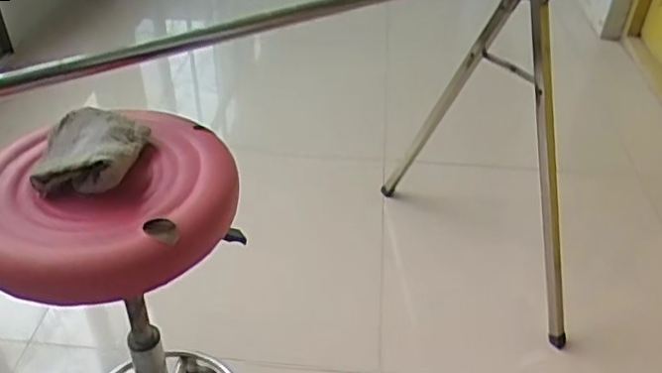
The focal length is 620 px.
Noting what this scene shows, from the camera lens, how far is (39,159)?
2.503 feet

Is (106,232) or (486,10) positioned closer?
(106,232)

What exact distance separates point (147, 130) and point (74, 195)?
12.6 cm

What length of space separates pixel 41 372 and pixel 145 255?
1.092m

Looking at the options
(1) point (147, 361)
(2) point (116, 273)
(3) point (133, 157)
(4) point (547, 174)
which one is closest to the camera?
(2) point (116, 273)

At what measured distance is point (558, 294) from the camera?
5.021ft

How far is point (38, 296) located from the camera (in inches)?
25.87

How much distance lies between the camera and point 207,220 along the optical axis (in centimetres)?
81.0

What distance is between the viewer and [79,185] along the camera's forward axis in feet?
2.351

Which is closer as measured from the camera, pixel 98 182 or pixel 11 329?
pixel 98 182

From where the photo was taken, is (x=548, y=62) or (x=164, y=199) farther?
(x=548, y=62)

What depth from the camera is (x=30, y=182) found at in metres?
0.728

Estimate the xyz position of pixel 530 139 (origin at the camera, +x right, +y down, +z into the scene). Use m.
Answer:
(0.670, -0.158, 2.092)

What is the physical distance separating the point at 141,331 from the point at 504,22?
1.004 metres

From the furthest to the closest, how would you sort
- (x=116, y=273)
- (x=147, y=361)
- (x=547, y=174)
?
(x=547, y=174), (x=147, y=361), (x=116, y=273)

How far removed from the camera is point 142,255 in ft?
2.167

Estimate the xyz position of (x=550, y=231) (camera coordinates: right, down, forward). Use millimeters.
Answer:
(535, 110, 1522)

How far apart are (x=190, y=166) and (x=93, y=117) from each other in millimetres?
129

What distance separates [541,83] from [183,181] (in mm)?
917

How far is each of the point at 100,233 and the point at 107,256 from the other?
0.106 feet

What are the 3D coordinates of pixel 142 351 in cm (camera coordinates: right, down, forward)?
(-30.2, 26.4, 99.9)

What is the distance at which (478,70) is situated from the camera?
161.5 centimetres

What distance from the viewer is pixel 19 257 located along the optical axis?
65.8 cm
